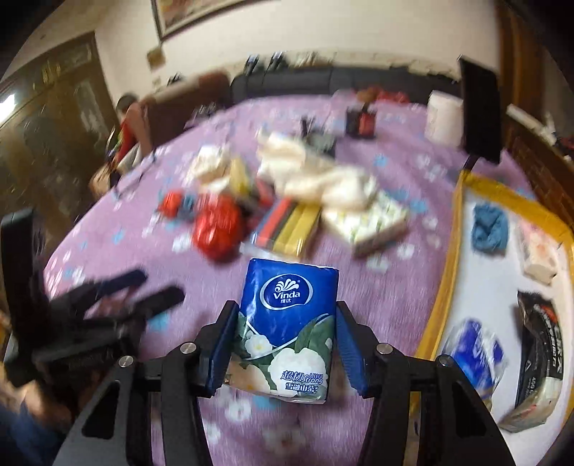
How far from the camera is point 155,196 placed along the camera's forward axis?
0.323m

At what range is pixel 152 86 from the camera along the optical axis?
1.765 metres

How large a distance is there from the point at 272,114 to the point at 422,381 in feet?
2.136

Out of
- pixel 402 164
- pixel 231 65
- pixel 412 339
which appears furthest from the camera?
pixel 231 65

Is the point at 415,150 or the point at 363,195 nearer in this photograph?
the point at 363,195

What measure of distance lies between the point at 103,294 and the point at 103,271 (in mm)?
84

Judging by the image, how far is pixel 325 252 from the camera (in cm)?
20.1

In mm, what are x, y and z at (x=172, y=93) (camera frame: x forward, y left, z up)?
(1108, 771, 1076)

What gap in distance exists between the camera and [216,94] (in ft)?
4.813

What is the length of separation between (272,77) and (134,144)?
116.4 centimetres

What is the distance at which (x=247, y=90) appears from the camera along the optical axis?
1.380 metres

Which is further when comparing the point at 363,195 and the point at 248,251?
the point at 248,251

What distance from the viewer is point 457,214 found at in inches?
6.47

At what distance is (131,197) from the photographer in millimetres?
339

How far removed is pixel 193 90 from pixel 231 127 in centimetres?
129.1

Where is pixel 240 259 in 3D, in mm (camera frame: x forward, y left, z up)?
(208, 41, -11)

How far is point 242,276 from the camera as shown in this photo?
0.194 m

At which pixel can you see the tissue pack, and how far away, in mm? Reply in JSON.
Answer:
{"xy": [287, 323], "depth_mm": 104}
